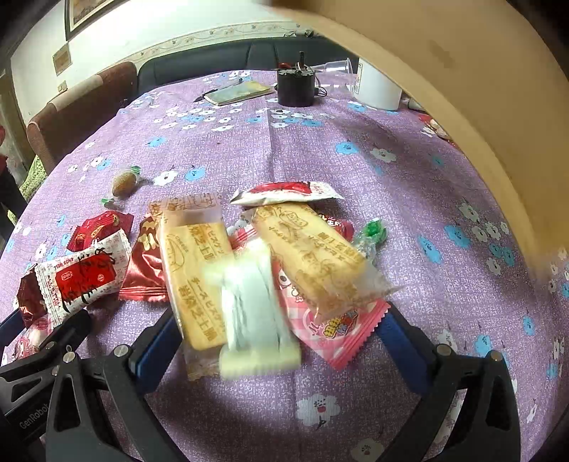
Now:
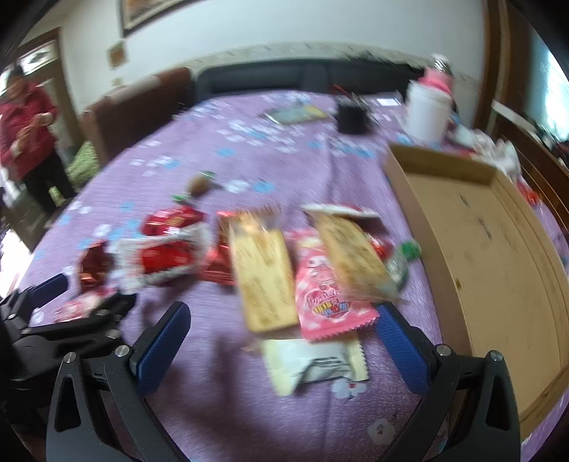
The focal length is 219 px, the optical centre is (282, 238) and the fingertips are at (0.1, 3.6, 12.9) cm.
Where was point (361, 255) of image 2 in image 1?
[322, 247]
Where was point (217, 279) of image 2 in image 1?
[139, 296]
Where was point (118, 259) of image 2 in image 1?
[41, 287]
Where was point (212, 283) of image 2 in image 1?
[136, 301]
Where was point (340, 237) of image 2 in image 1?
[287, 233]
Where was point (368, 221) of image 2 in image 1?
[321, 201]
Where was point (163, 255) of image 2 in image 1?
[81, 276]
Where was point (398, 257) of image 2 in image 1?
[365, 240]
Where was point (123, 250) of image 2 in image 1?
[42, 275]
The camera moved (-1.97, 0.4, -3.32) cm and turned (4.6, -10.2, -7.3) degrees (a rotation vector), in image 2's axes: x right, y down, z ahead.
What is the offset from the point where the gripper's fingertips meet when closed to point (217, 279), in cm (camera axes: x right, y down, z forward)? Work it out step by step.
Match in image 1: (139, 296)
Lens distortion: too large to triangulate
Estimated depth: about 14.3 cm
Right of the camera: about -4.4 cm
Down from the camera: about 2.7 cm
Offset = (right, down, depth) - fingertips = (-4.4, 2.7, 14.3) - (0.1, 3.6, 12.9) = (-4.5, -0.9, 1.4) cm
Is that point where the fingertips would close? no
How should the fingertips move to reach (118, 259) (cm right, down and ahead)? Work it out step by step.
Match in image 1: (41, 287)
Lens distortion: too large to triangulate
Estimated depth: about 12.3 cm
Right of the camera: about -11.6 cm
Down from the camera: about 1.5 cm
Offset = (right, down, depth) - fingertips = (-11.6, 1.5, 12.3) - (0.1, 3.6, 12.9) = (-11.7, -2.1, -0.6) cm
Is that point where the fingertips would close? no
